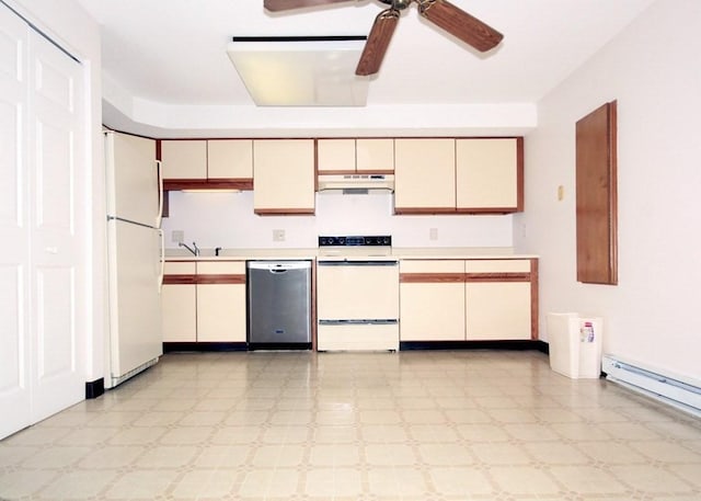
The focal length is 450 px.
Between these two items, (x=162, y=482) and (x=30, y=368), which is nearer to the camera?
(x=162, y=482)

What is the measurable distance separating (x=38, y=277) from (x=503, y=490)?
7.74 feet

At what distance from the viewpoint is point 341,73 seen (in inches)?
129

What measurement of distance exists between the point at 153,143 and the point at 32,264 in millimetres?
1596

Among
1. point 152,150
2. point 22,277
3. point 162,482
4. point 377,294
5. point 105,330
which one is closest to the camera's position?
point 162,482

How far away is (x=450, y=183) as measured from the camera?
14.6ft

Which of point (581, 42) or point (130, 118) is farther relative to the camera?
point (130, 118)

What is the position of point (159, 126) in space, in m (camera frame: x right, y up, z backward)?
(-1.74, 1.13, -4.11)

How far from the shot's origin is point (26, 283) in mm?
2205

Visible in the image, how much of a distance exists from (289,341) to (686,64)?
11.3 feet

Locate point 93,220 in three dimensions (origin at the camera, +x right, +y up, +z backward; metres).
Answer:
(-1.56, 0.18, -2.74)

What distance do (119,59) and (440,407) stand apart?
324cm

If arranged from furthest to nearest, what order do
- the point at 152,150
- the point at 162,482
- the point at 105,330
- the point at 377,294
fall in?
the point at 377,294, the point at 152,150, the point at 105,330, the point at 162,482

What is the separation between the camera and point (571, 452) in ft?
6.32

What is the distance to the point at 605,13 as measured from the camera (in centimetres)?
268

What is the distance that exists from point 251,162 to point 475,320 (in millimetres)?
2632

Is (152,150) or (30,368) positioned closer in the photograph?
(30,368)

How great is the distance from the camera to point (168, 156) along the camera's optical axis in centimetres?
444

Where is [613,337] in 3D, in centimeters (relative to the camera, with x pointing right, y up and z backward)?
(176, -58, -302)

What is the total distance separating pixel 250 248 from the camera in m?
4.74

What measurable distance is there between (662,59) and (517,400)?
2099 millimetres

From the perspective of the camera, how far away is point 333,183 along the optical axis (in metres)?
4.52

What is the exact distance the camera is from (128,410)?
2527 mm
